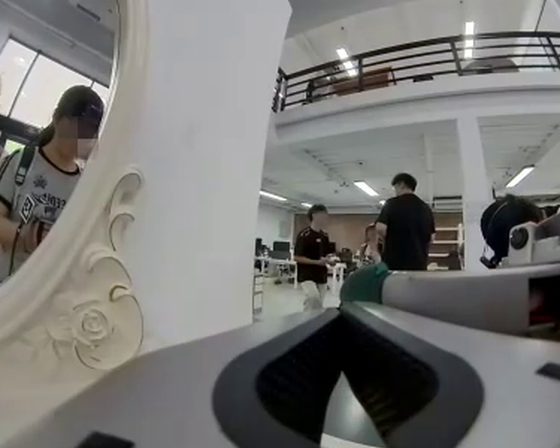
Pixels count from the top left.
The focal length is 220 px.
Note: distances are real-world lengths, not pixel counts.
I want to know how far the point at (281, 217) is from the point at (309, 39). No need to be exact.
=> 2.9 meters
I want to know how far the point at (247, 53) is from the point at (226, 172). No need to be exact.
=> 0.4 meters
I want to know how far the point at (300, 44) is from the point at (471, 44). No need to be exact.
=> 2.4 meters
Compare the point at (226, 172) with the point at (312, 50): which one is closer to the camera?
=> the point at (226, 172)
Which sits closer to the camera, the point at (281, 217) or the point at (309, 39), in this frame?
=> the point at (309, 39)
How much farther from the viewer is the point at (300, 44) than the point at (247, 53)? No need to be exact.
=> 2.3 meters
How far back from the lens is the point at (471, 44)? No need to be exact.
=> 1.6 meters
